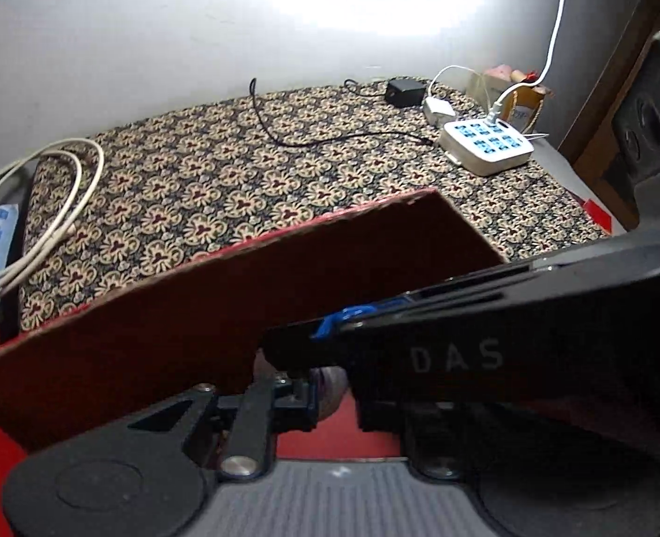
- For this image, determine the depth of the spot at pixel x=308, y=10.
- 41.4 cm or so.
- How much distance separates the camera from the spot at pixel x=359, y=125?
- It's about 46.4 cm away.
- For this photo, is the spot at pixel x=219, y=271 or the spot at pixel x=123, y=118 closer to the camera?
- Looks like the spot at pixel x=219, y=271.
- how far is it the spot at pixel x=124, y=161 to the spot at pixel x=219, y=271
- Around 31.1 cm.
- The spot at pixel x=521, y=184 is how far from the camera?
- 44.9 cm.
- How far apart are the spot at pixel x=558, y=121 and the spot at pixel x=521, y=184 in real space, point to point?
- The distance is about 95.8 cm.
